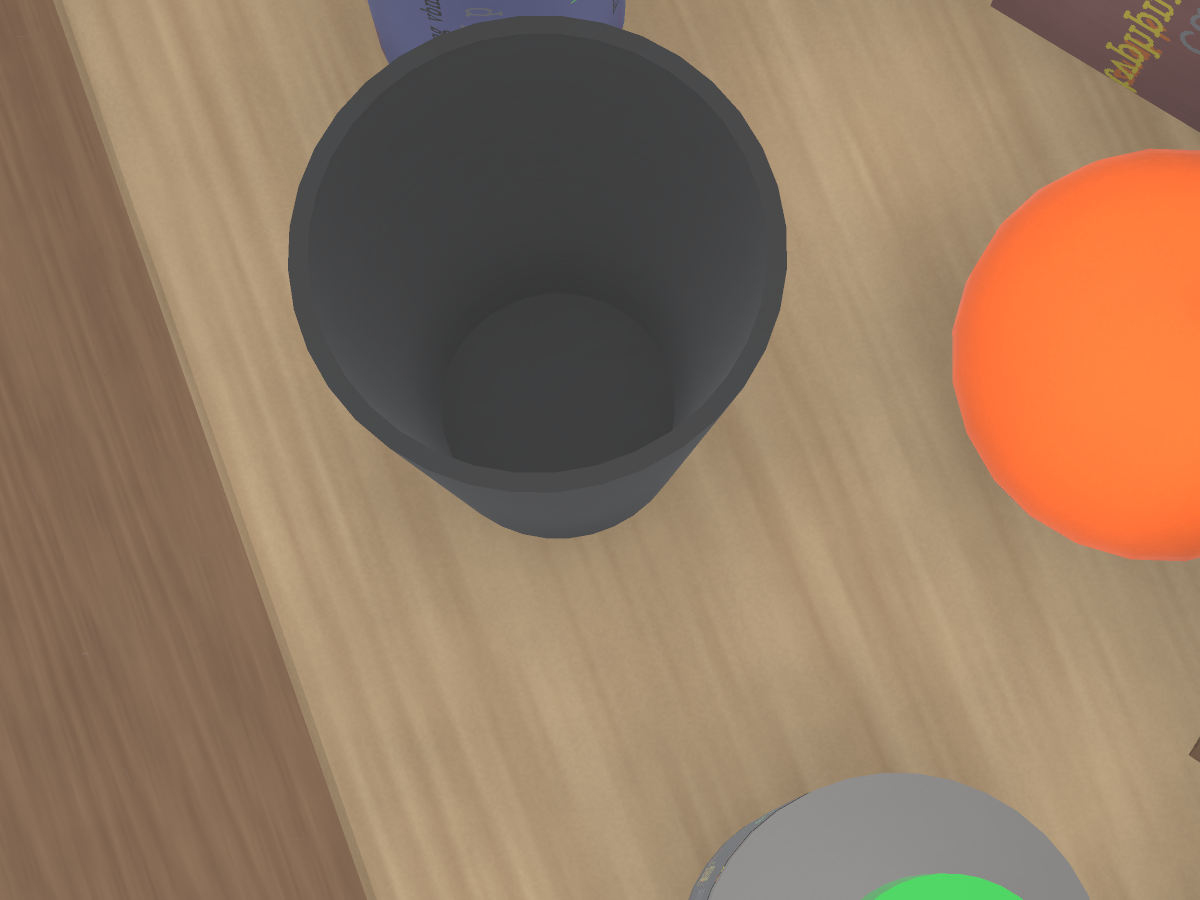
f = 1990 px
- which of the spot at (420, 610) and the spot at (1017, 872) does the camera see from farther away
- The spot at (420, 610).
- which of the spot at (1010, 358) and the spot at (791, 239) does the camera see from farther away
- The spot at (791, 239).
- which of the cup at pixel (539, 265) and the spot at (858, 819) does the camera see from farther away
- The cup at pixel (539, 265).
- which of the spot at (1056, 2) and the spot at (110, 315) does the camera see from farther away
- The spot at (110, 315).
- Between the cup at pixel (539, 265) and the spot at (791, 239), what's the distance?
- 2.2 inches.
